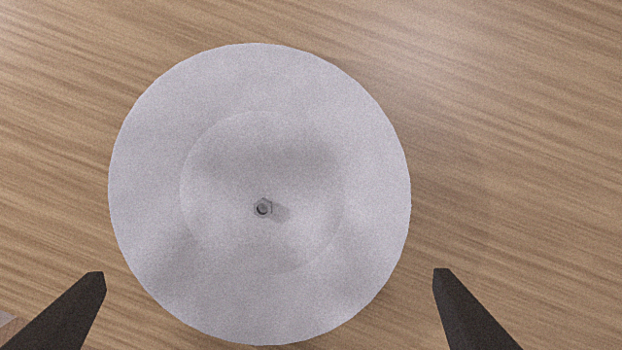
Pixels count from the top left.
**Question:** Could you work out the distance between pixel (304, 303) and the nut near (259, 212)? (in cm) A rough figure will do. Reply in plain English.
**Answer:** The vector from pixel (304, 303) to the nut near (259, 212) has a length of 8 centimeters.

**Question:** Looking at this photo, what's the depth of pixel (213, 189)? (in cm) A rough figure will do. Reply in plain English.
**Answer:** From the viewpoint of this photo, pixel (213, 189) is 42 centimeters away.

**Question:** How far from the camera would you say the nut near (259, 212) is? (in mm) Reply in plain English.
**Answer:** In camera coordinates, the nut near (259, 212) has a depth of 410 millimeters.

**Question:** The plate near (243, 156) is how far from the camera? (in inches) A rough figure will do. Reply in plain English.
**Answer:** The camera sees the plate near (243, 156) at a depth of 16 inches.

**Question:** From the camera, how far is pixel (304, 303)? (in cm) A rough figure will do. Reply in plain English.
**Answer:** The distance from the camera to pixel (304, 303) is 41 centimeters.

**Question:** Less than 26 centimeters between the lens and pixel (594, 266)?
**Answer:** no

